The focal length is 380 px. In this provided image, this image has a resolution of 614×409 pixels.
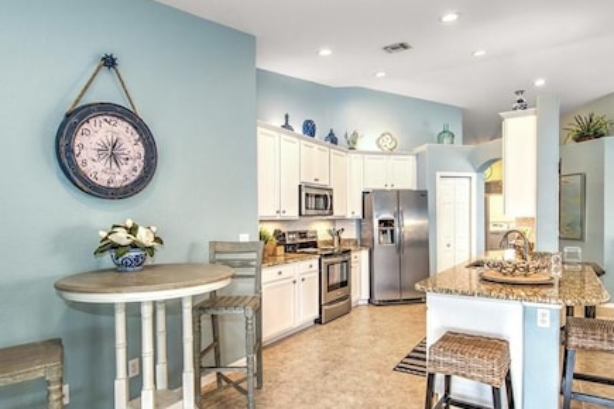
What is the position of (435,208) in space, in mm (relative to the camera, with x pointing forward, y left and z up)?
(5882, -2042, -61)

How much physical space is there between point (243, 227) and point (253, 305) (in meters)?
0.96

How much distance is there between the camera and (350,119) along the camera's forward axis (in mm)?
5805

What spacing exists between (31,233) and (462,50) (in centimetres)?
409

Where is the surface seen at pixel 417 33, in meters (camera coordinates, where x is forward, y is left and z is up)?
(3.62, -1.06, 1.62)

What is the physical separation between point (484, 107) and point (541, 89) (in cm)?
122

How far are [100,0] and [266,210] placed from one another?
7.42 ft

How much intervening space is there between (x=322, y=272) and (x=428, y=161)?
2.53m

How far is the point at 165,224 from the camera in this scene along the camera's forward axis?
2970mm

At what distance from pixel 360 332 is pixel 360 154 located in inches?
102

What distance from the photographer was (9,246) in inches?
90.5

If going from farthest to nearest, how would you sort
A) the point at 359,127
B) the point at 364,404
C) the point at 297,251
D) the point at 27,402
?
the point at 359,127 → the point at 297,251 → the point at 364,404 → the point at 27,402

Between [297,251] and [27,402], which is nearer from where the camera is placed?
[27,402]

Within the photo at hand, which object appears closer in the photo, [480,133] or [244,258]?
[244,258]

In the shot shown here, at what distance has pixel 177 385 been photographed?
3.02m

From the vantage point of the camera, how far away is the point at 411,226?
558 cm

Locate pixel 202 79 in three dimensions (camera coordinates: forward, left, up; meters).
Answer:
(3.25, 0.84, 1.02)

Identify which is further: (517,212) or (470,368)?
(517,212)

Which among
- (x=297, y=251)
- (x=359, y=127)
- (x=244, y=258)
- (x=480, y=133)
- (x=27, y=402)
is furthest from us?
(x=480, y=133)

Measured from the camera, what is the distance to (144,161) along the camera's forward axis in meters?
2.81

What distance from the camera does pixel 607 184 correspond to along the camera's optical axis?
5121mm

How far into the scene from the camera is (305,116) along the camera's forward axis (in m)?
5.31

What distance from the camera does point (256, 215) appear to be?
3651mm
